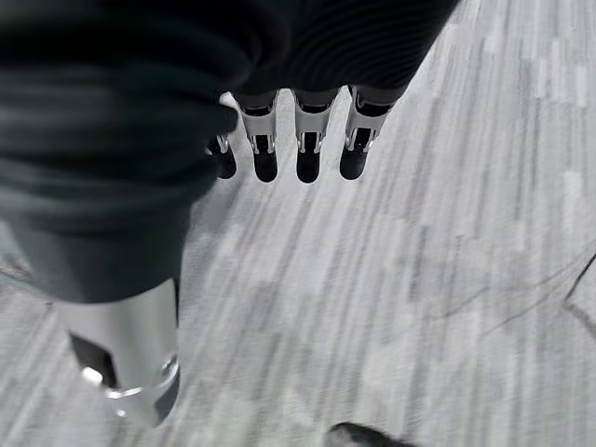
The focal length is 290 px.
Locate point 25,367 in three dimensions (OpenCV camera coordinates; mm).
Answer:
(-556, 283, 630)

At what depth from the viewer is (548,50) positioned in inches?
33.01

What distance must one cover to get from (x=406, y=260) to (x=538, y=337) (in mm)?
275

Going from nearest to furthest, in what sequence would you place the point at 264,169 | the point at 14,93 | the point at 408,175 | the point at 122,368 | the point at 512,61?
the point at 14,93 < the point at 122,368 < the point at 264,169 < the point at 408,175 < the point at 512,61

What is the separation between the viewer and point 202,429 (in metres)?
0.561

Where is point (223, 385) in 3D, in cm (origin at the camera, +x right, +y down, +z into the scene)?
(-12.0, 29.7, 58.8)

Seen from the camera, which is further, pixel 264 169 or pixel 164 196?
pixel 264 169

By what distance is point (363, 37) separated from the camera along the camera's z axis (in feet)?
0.245

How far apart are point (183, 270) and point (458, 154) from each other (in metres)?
0.737

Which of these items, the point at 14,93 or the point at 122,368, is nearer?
the point at 14,93

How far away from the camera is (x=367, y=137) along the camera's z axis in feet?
0.501

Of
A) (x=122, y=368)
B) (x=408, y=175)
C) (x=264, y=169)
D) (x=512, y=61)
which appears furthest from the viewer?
(x=512, y=61)

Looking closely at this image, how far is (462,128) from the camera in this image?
2.518 feet

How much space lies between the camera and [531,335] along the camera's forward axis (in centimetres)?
56.5

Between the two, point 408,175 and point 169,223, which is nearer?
point 169,223

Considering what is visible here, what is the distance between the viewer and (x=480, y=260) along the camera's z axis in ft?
2.078

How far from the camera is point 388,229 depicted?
2.241ft

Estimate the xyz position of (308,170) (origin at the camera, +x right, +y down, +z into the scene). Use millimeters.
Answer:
(18, -46, 206)

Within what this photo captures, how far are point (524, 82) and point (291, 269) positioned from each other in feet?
2.719

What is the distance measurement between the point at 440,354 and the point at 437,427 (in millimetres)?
127

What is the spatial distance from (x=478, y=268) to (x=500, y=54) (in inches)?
26.50

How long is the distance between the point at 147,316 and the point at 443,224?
72.9cm

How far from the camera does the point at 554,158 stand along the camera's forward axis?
2.323 ft
